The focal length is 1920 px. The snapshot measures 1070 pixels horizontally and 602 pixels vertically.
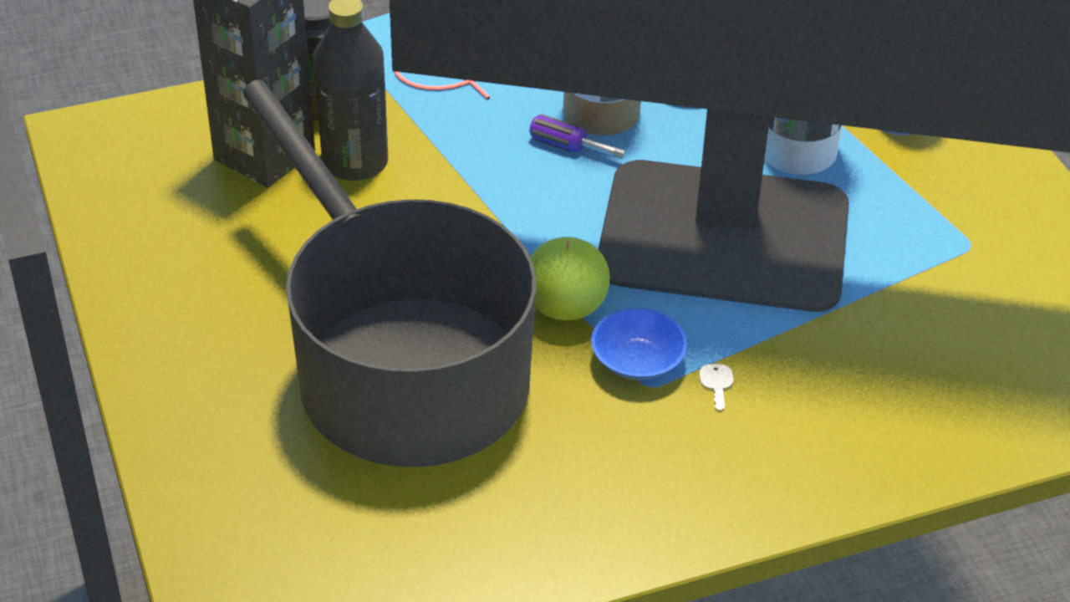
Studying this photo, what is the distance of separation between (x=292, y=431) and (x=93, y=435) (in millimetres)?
1048

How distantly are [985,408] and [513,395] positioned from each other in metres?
0.398

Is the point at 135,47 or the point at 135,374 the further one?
the point at 135,47

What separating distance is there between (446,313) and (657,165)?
27.4 cm

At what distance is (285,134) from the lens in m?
1.639

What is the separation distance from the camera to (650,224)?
174.7 centimetres

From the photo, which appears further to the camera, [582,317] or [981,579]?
[981,579]

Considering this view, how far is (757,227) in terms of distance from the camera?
68.74 inches

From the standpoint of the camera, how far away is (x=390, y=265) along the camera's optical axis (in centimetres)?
165.0

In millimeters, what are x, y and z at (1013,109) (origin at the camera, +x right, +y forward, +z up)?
(398, 1594, 159)

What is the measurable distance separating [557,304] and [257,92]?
0.320 metres

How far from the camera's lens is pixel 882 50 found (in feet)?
5.169

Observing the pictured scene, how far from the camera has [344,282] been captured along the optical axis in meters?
1.636

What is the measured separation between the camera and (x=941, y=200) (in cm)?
179.5

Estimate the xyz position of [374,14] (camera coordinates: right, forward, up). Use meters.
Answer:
(-0.272, 3.233, 0.483)

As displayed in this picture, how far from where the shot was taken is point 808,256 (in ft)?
5.642

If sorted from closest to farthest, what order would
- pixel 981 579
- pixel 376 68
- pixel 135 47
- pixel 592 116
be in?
1. pixel 376 68
2. pixel 592 116
3. pixel 981 579
4. pixel 135 47
